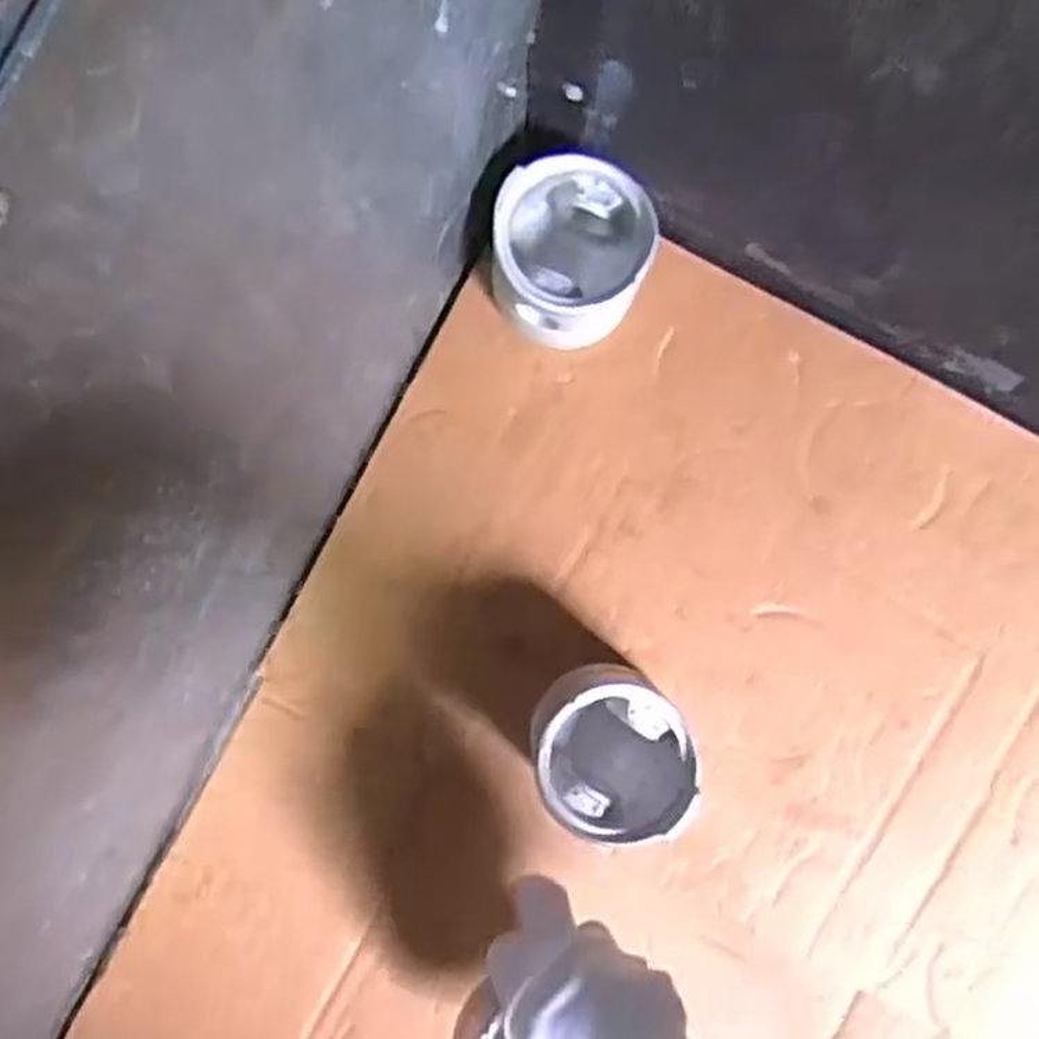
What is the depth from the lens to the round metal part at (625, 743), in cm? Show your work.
Edges: (614, 664), (614, 845)
Actual span across the view ~ 10.1 cm
Apparent span = 845 - 664 = 181 px
Focal length ~ 1040 px
Depth = focal length * actual span / apparent span = 1040 * 10.1 / 181 = 58.0 cm
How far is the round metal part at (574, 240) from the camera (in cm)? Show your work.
Edges: (574, 153), (574, 350)
Actual span across the view ~ 11.2 cm
Apparent span = 350 - 153 = 197 px
Depth = focal length * actual span / apparent span = 1040 * 11.2 / 197 = 59.1 cm
